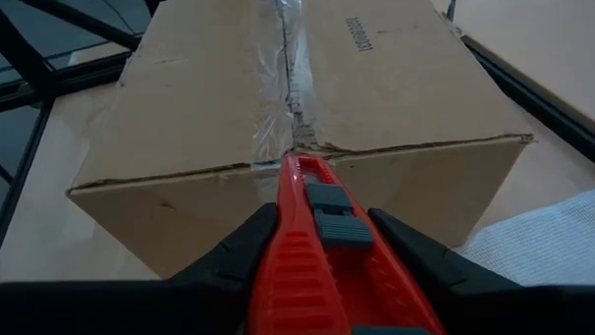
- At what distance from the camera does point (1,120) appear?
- roughly 59.1 cm
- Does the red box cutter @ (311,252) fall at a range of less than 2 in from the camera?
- nope
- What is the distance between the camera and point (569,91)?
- roughly 47.6 cm
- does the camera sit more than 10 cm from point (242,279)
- nope
